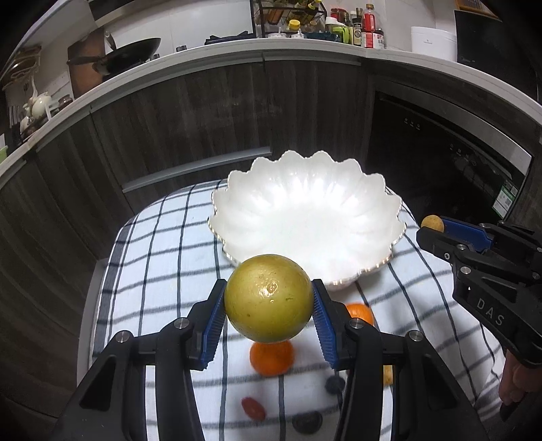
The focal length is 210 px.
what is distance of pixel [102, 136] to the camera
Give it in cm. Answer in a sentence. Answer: From the viewpoint of this photo, pixel [102, 136] is 48.2 cm away.
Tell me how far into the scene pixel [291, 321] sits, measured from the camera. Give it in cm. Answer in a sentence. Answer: Looking through the camera, pixel [291, 321] is about 8.5 cm away.
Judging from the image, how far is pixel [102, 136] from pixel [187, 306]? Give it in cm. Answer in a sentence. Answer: Measured point to point, pixel [102, 136] and pixel [187, 306] are 66.0 cm apart.
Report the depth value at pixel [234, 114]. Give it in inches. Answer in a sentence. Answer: From the lens, pixel [234, 114] is about 23.2 in away.
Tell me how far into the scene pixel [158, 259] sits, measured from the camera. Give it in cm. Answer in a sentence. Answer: Seen from the camera, pixel [158, 259] lies at a depth of 30.7 cm.
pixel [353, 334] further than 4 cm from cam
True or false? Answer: True.
